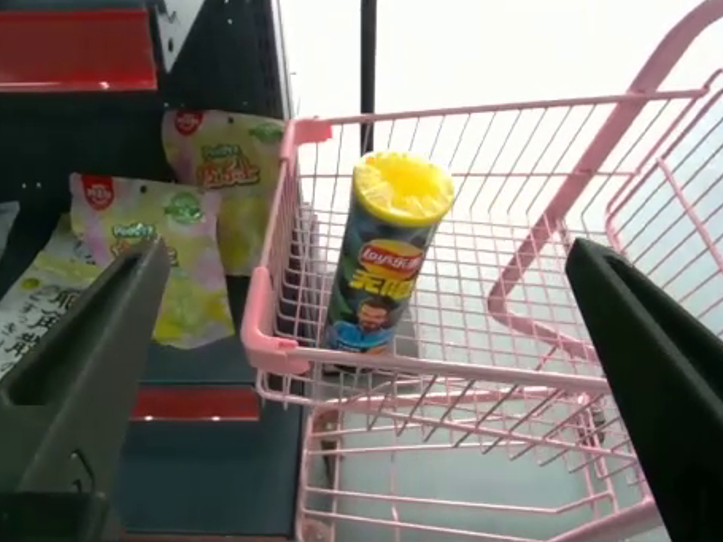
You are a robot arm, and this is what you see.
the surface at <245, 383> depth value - 57.4 centimeters
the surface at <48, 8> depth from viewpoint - 25.7 centimeters
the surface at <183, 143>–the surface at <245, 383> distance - 29.2 centimeters
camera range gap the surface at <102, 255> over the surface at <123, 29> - 27.7 centimeters
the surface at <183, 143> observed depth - 60.9 centimeters
